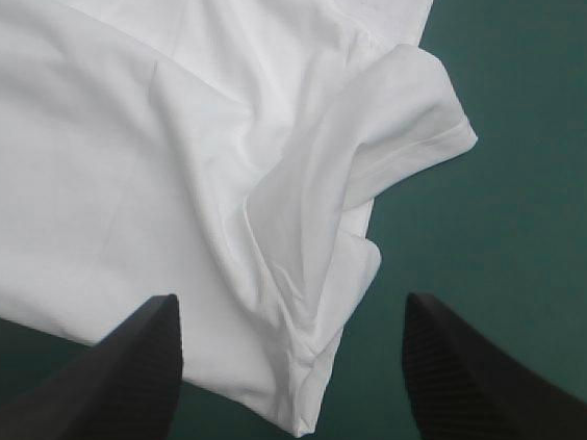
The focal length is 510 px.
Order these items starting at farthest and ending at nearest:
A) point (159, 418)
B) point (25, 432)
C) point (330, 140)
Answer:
point (330, 140) > point (159, 418) > point (25, 432)

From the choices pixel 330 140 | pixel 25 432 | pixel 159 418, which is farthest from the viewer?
pixel 330 140

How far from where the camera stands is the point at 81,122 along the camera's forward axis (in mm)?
317

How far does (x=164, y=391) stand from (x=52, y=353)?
0.24 metres

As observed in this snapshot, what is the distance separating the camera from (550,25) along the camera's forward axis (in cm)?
32.3

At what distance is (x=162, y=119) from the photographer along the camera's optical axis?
307 millimetres

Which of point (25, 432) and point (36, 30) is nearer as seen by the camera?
point (25, 432)

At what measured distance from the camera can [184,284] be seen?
0.32 metres

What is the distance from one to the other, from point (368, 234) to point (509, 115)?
11.4cm

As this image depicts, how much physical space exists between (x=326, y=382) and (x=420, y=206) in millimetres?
120

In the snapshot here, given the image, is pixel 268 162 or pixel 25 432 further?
pixel 268 162

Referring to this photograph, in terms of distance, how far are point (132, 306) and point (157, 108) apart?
4.79 inches

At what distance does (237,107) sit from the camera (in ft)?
1.04

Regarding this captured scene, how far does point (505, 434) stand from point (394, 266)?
24.6 cm

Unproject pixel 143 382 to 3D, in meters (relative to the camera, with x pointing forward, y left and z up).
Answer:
(0.096, 0.028, -0.030)

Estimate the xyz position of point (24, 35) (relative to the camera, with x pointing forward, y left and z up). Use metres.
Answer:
(0.315, 0.167, 0.115)

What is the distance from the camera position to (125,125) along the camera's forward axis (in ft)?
1.03

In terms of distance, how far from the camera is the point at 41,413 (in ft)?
0.24

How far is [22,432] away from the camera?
6.8 centimetres

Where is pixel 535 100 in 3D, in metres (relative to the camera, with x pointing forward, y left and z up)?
(0.321, -0.149, 0.074)

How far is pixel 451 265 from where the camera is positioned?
0.32m

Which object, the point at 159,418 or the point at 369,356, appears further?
the point at 369,356

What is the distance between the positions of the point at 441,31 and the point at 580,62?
8.7cm
